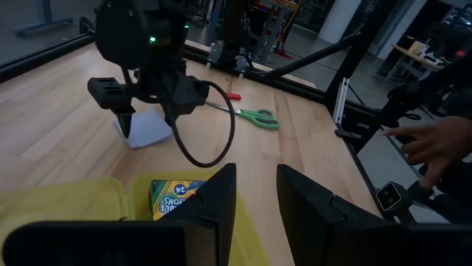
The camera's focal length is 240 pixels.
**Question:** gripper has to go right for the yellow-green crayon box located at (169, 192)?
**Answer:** no

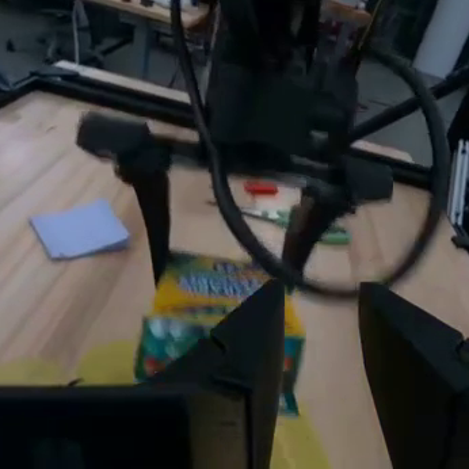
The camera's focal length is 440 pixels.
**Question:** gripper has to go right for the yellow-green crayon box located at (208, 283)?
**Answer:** no

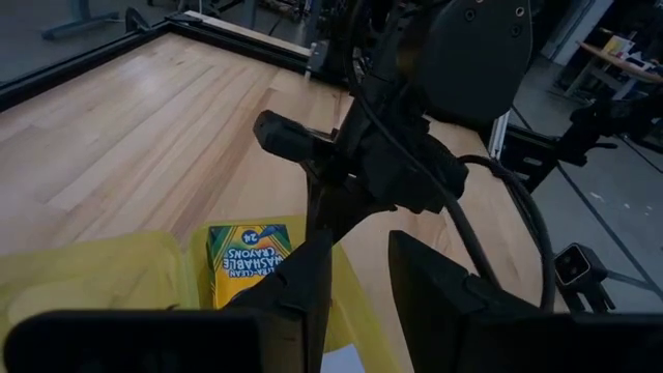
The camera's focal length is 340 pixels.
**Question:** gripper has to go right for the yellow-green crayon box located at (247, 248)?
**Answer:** no

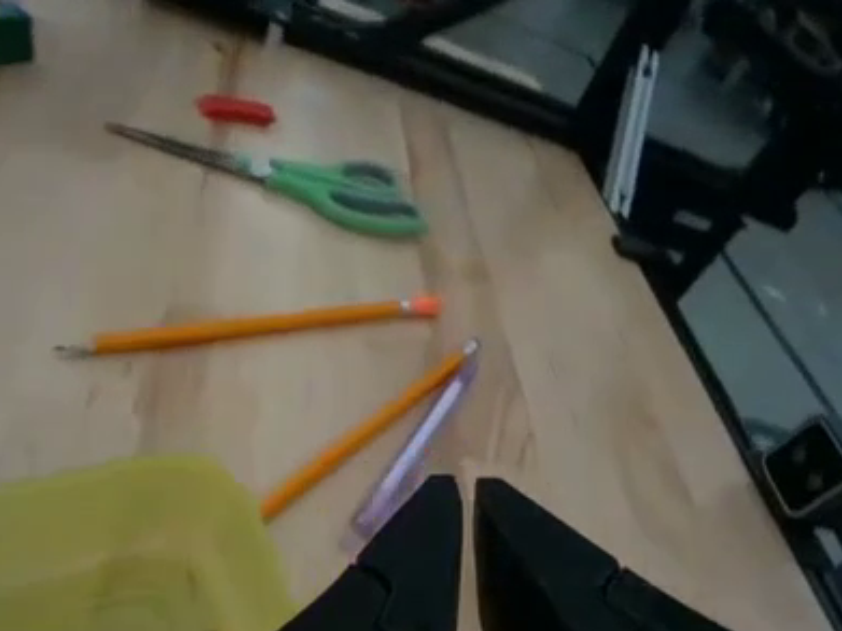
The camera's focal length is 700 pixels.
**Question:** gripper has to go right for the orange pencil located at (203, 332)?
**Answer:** no

